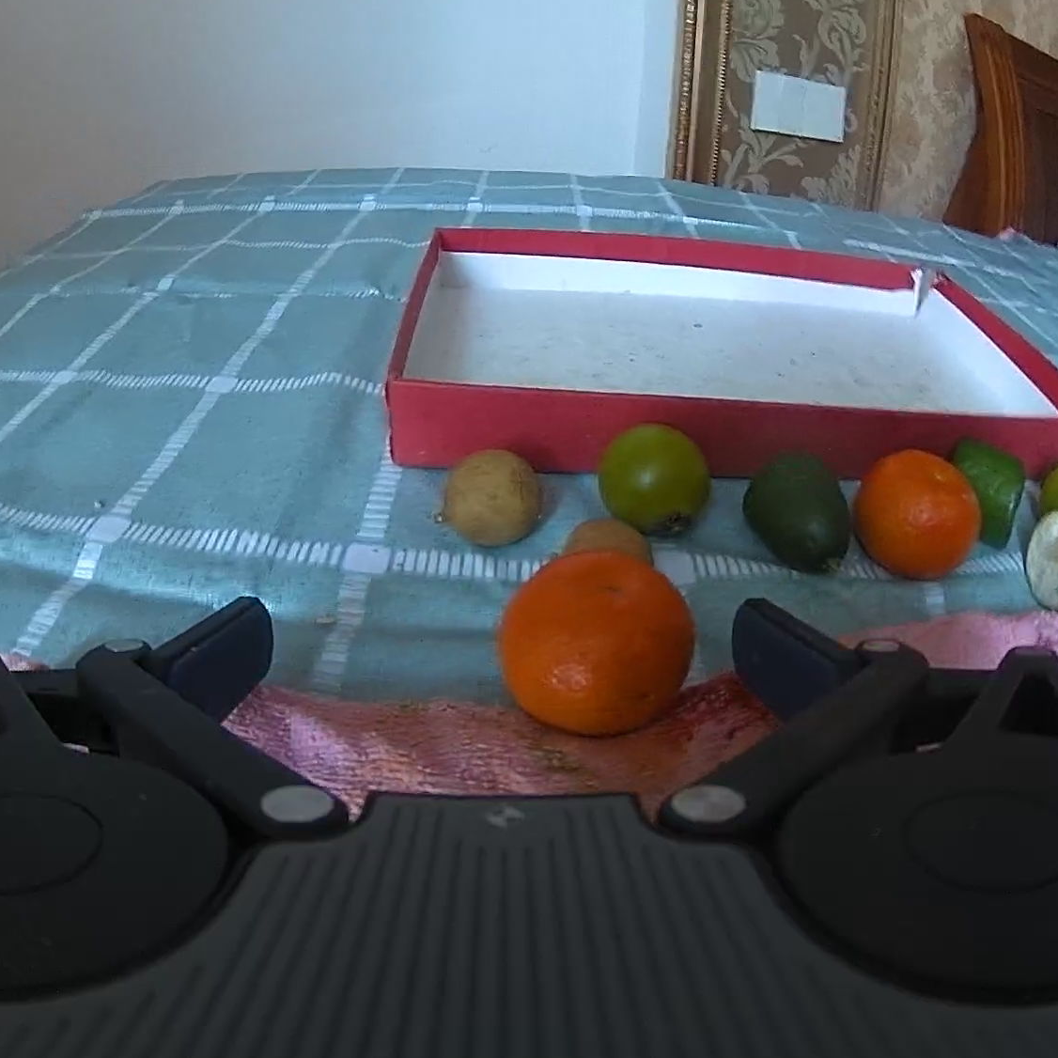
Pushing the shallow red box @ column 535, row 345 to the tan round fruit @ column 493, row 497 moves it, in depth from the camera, closer
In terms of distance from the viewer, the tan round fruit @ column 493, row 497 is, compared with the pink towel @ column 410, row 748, farther.
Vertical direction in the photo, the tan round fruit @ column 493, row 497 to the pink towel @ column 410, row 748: down.
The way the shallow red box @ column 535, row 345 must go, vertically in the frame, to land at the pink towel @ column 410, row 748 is down.
